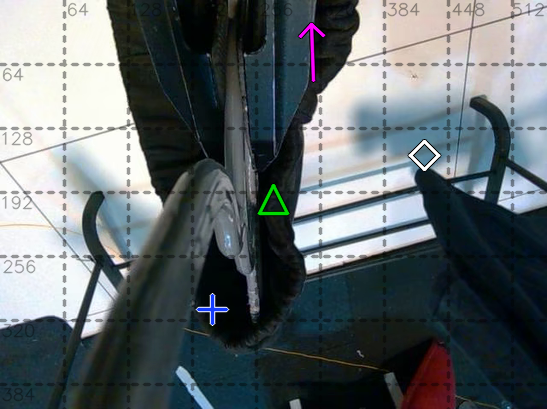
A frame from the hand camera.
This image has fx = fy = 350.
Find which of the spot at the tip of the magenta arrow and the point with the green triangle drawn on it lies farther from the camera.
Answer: point with the green triangle drawn on it
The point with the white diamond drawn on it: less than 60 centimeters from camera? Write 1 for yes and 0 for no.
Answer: 0
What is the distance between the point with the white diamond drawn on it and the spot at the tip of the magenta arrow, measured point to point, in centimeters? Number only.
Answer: 98.6
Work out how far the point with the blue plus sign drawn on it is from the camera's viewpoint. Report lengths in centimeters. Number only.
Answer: 13.2
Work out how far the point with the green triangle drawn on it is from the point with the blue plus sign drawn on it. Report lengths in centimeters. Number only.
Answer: 5.1
